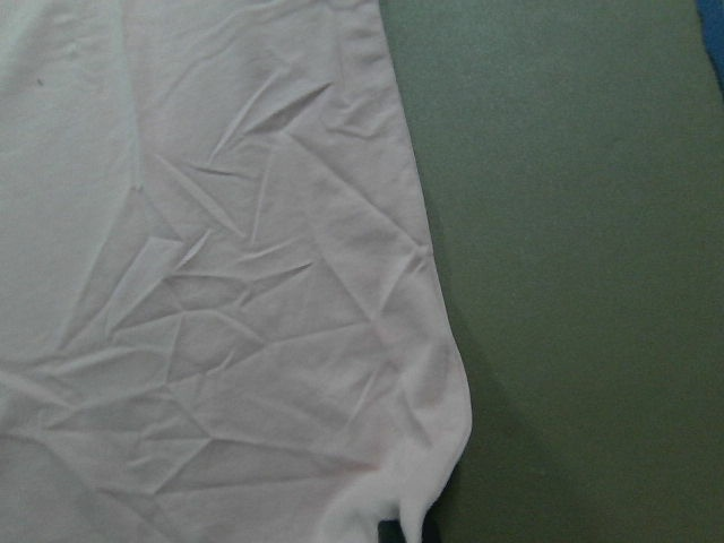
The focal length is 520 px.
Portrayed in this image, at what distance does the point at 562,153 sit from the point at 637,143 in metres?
0.028

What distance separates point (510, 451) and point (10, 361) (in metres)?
0.205

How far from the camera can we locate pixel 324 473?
19.8cm

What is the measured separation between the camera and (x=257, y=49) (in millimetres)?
225

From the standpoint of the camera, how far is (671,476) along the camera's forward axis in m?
0.183

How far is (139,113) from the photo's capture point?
22.6cm

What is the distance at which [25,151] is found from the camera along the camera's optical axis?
231 millimetres

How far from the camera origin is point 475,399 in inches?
7.66

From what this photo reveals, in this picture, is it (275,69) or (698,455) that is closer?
(698,455)

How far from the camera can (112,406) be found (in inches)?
8.30

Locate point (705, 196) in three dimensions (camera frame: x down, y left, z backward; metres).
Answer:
(-0.027, -0.127, -0.194)

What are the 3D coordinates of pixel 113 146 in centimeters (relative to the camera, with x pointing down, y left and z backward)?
(-5.3, 10.8, -22.6)

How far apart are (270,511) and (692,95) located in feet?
0.742

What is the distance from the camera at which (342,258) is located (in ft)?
0.682

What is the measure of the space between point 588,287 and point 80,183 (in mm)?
213

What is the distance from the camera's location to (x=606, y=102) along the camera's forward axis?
0.203m

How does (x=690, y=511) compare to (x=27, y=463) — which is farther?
(x=27, y=463)

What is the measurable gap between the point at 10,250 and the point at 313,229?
13.3 centimetres

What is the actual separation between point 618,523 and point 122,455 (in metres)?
0.188

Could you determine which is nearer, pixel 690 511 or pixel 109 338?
pixel 690 511

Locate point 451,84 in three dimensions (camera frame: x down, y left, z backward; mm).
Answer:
(-75, -36, -212)
